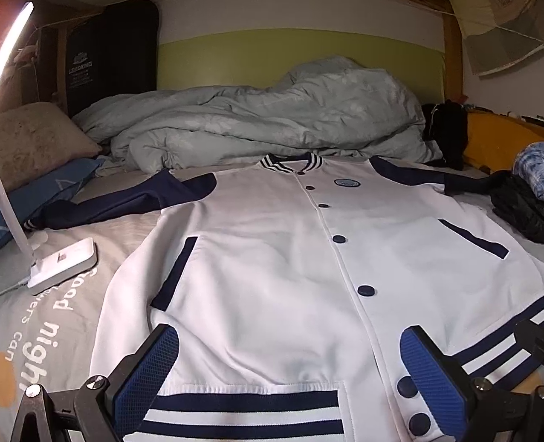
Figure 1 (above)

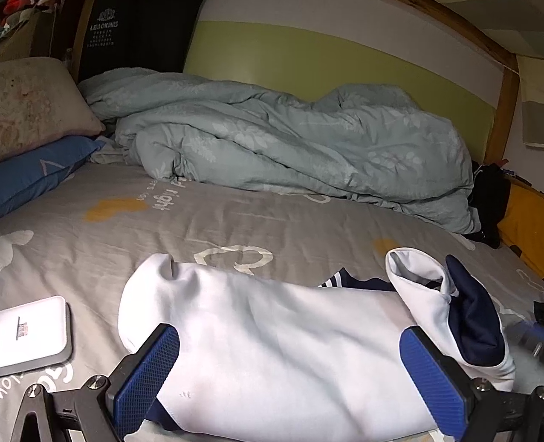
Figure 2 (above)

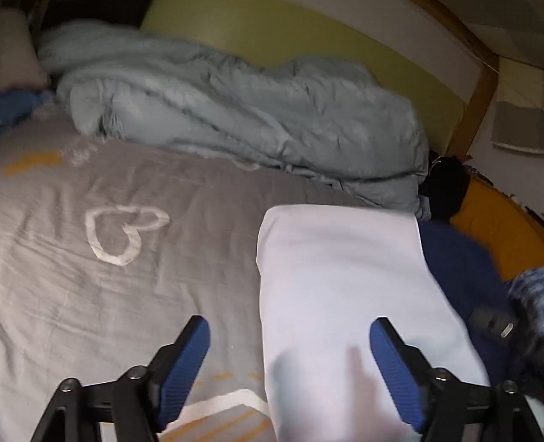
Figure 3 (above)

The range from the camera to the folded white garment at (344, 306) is 16.1 centimetres.
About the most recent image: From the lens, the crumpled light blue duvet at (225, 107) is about 54.1 centimetres away.
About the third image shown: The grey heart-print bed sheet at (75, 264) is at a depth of 22.0 centimetres.
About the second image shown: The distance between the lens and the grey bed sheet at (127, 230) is 39.3 centimetres.
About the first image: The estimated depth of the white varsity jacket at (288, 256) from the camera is 31.5 centimetres.
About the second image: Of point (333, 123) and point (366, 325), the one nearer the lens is point (366, 325).
